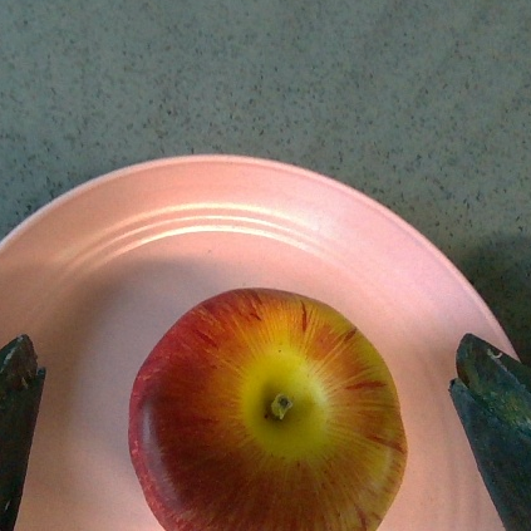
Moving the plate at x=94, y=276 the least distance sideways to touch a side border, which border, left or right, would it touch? left
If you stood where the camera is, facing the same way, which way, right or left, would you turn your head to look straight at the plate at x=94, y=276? left
